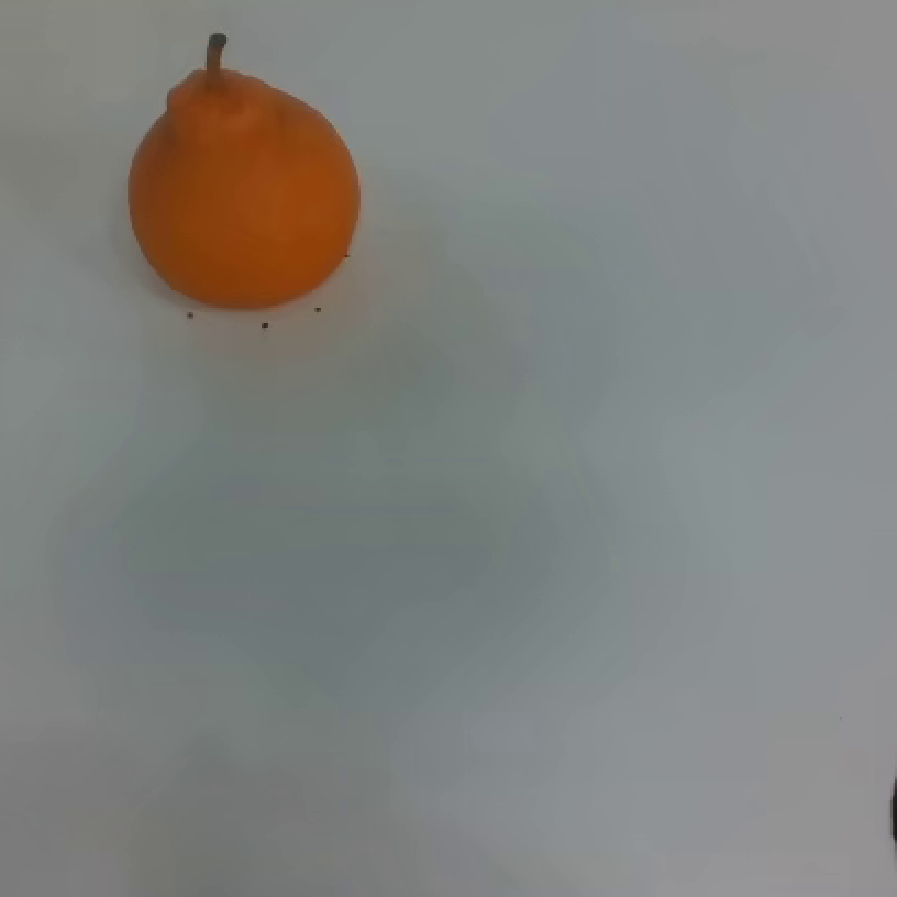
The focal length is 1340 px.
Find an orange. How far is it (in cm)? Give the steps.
Pixel: (242, 190)
Edge pixels: (151, 125), (335, 272)
Span in the image = sqrt((335 - 151)^2 + (272 - 125)^2) = 236 px
Physical span ≈ 8.5 cm
Depth = focal length * physical span / span in the image = 1340 * 8.5 / 236 = 48.3 cm
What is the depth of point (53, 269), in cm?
51.9
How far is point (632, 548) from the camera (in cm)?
43.2
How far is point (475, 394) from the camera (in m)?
0.475
